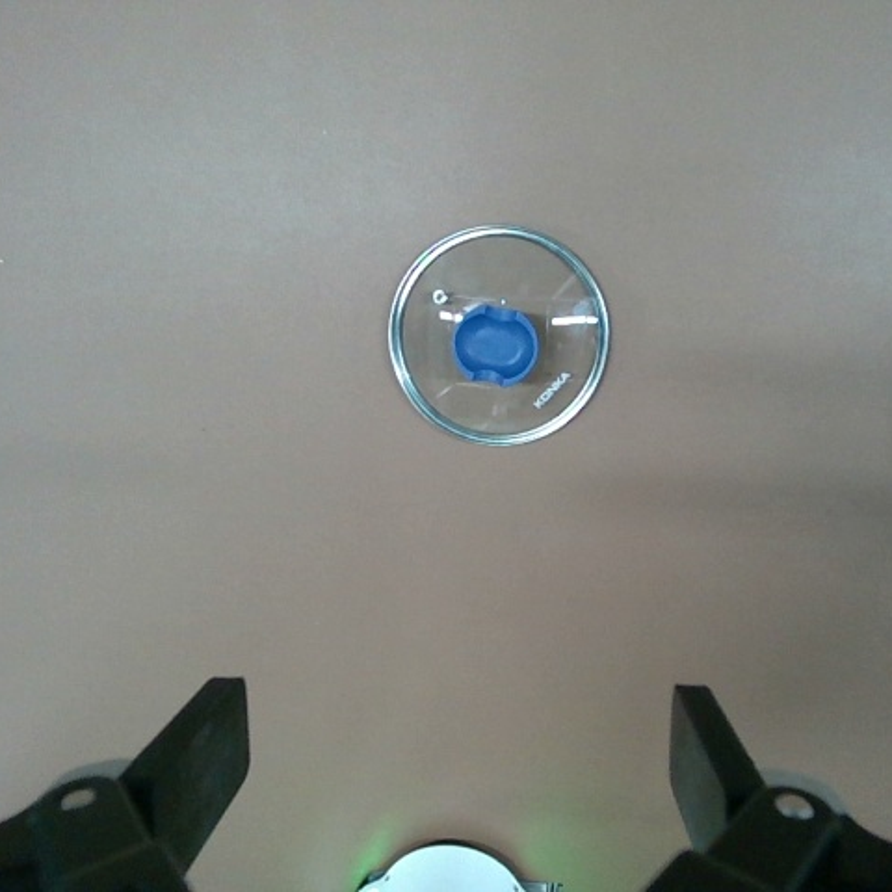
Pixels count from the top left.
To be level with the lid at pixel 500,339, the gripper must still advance 359 mm.
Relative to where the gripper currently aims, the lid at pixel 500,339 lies 6 mm to the right and 113 mm up.
